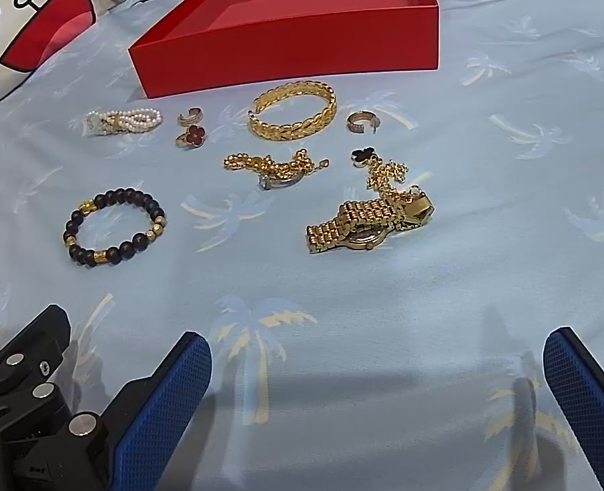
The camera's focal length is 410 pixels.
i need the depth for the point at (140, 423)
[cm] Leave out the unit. 7.8
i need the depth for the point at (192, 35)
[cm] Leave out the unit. 27.1
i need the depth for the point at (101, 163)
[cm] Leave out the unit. 26.7
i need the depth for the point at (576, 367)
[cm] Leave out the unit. 8.1
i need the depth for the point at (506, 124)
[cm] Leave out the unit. 20.9
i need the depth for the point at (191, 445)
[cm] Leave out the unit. 12.8
